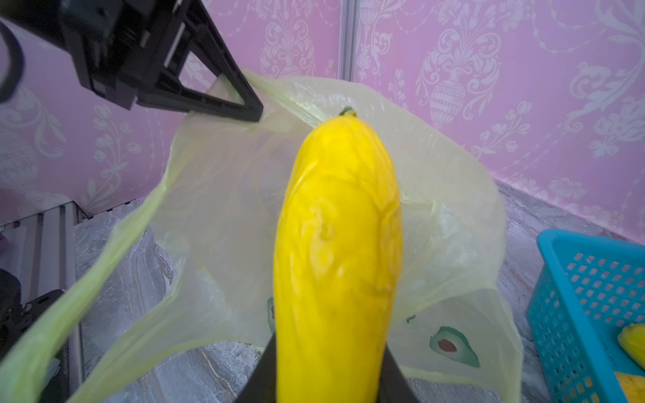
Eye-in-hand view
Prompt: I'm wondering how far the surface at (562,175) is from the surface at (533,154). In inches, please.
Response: 2.3 in.

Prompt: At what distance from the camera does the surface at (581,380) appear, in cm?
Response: 19.3 cm.

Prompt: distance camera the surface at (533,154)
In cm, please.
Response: 46.3 cm.

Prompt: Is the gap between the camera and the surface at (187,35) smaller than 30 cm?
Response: Yes.

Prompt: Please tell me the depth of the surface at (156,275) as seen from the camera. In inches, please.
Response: 12.8 in.

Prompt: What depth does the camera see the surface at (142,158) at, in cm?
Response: 47.9 cm.

